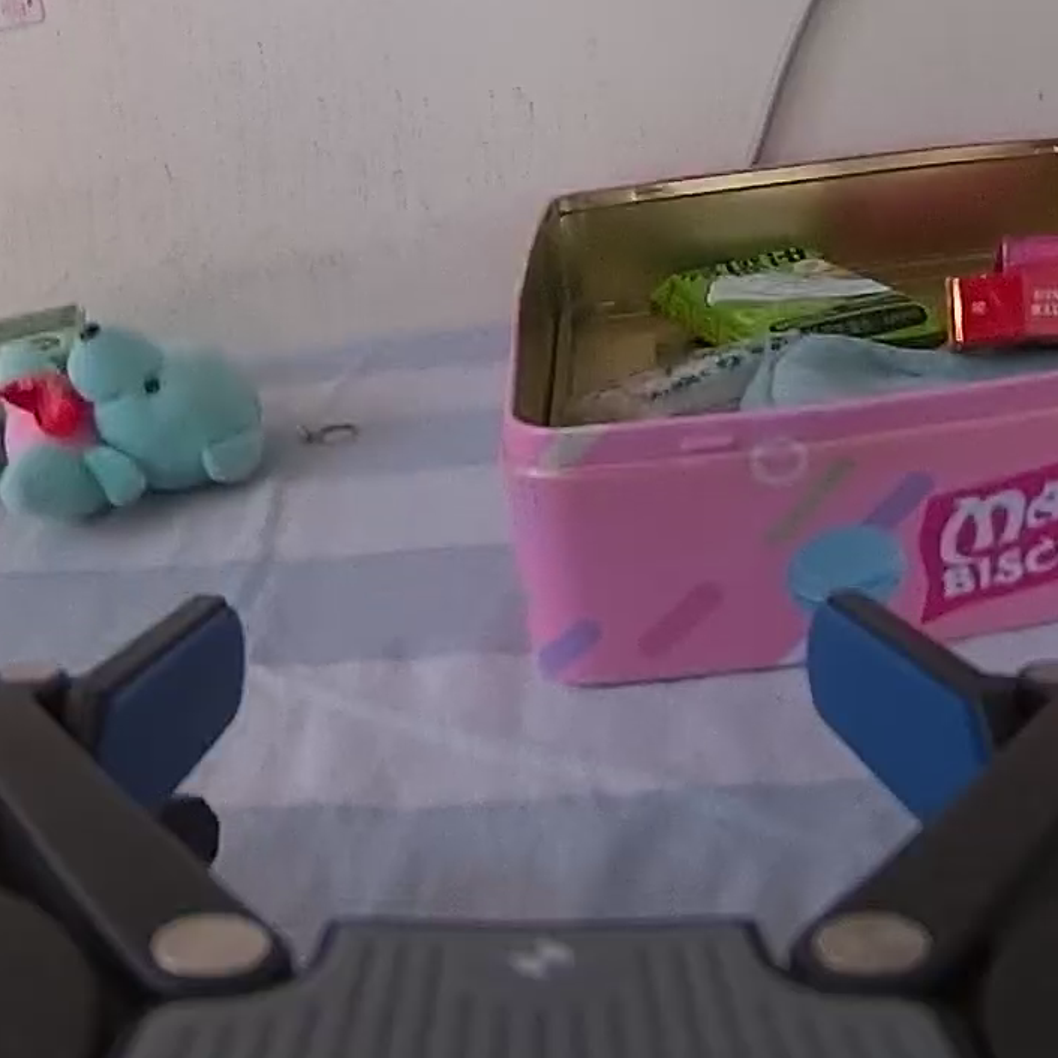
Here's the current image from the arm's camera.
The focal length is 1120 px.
Question: If the box drawn around the green packet at (783, 292) is expanded until it covers the teal plush toy too, which vertical edge of the box stays where it was, the right or left one?
Answer: right

Question: Would it be wrong to say the teal plush toy is in the left half of the picture?
Answer: no

Question: Which half of the picture would contain the green packet at (783, 292), left or right, after a flip that keeps the left and right edges where they are?
Answer: right

